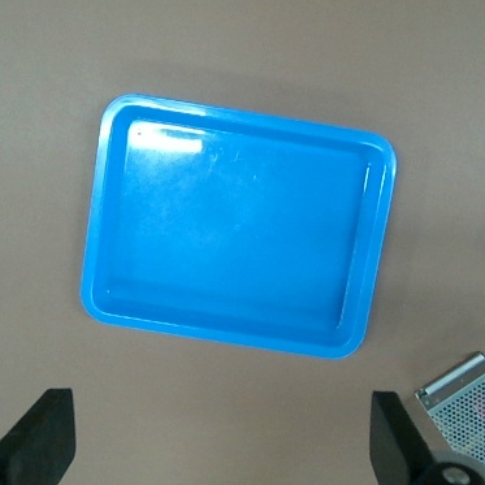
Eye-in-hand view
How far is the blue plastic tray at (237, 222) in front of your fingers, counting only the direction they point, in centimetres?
43.8
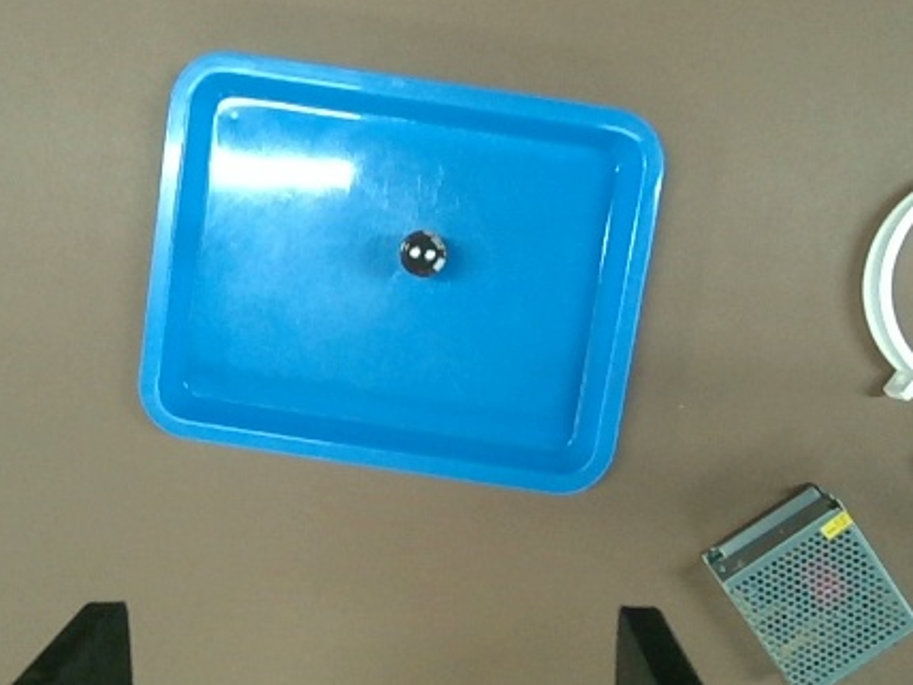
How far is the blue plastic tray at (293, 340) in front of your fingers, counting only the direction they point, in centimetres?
43.2
